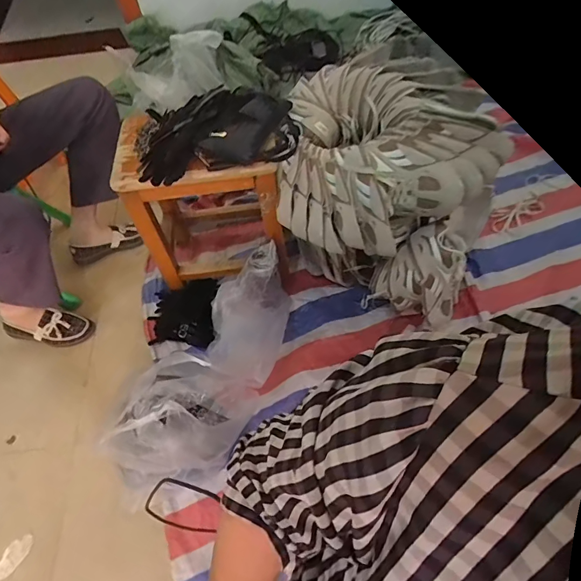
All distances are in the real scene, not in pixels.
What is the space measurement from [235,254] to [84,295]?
1.465 feet

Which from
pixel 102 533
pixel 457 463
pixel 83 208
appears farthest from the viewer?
pixel 83 208

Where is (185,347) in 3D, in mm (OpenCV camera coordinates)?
(-264, 142, 1028)

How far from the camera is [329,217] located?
31.02 inches

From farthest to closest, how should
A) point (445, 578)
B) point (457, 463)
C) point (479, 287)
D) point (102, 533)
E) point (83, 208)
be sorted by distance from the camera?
point (83, 208), point (479, 287), point (102, 533), point (445, 578), point (457, 463)

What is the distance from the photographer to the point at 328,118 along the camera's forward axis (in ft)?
2.95

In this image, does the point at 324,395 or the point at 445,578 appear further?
the point at 324,395

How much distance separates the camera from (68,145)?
1072mm

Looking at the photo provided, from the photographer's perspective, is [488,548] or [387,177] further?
[387,177]

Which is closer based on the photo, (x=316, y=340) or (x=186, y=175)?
(x=186, y=175)

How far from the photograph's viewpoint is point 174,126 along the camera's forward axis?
32.53 inches

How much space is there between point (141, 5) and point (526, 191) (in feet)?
5.78

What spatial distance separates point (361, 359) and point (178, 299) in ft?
2.72

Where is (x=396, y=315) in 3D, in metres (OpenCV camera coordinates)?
(0.262, 0.062, 1.011)

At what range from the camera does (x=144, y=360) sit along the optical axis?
1.03 m

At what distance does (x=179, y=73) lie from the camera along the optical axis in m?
1.08

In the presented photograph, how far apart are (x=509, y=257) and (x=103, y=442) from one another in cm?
104.9

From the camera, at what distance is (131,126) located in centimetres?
90.5

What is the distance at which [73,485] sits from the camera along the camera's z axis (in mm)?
907

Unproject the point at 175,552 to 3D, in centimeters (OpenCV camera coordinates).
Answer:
(-22.1, 50.4, 79.2)

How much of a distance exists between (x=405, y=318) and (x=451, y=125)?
445 mm

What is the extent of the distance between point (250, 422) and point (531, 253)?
0.85m

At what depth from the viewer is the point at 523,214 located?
117.0cm
